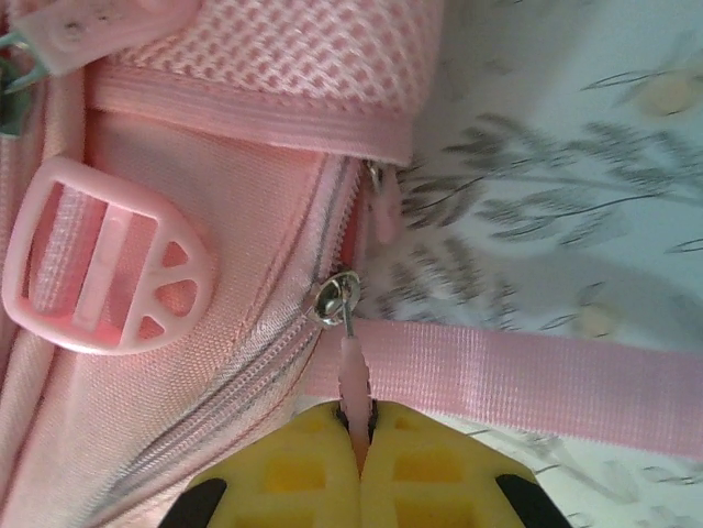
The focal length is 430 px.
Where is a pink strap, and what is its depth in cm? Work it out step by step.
Position in the image: (601, 391)
Endpoints: (523, 428), (537, 336)
Size in pixels = sqrt((537 - 523)^2 + (428 - 336)^2) = 93 px
Actual size ≈ 2.6 cm
Distance from the camera = focal length * actual size / size in pixels = 430 * 2.6 / 93 = 12.0 cm
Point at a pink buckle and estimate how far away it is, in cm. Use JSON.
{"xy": [81, 330], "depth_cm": 8.5}
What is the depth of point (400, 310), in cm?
13.9
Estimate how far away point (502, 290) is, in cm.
12.5
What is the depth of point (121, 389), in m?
0.099
